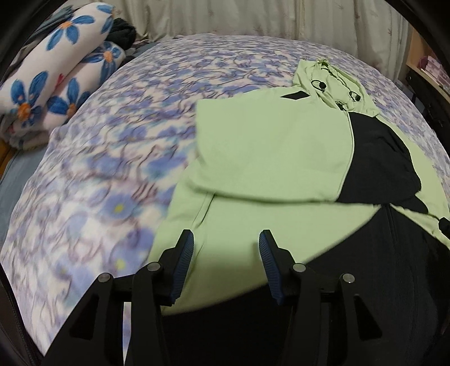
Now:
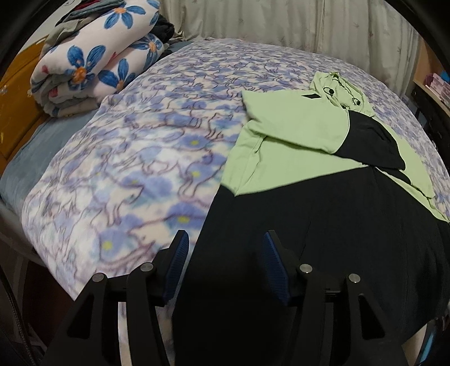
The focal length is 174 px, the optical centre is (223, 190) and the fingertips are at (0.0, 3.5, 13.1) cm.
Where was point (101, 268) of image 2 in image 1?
out of view
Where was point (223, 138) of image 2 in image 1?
[156, 197]
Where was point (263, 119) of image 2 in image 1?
[215, 156]
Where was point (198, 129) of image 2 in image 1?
[125, 183]
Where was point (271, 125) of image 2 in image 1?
[228, 165]
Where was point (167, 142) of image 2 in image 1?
[92, 207]
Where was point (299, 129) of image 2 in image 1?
[278, 162]
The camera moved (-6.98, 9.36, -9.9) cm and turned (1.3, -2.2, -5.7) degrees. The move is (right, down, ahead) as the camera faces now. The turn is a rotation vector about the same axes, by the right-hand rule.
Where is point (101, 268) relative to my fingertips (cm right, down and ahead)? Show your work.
Match in image 1: out of view, so can't triangulate
Depth ~ 14.0 cm
Right of the camera ~ -13.3 cm
Down from the camera ~ 8.5 cm
From the fingertips = (right, down, depth) - fingertips = (-13.3, 8.5, 14.0) - (0.0, 3.5, 13.1) = (-13.3, 5.0, 0.9) cm
Between the fingers? no
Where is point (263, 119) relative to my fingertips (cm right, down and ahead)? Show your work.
Match in image 1: (215, 156)
Lens distortion: too large to triangulate
Depth ~ 29.0 cm
Right of the camera ~ 7.2 cm
Down from the camera ~ -12.9 cm
From the fingertips = (right, down, depth) - fingertips = (7.2, -12.9, 29.0) - (0.0, 3.5, 13.1) = (7.2, -16.4, 15.9) cm
Between the fingers? no
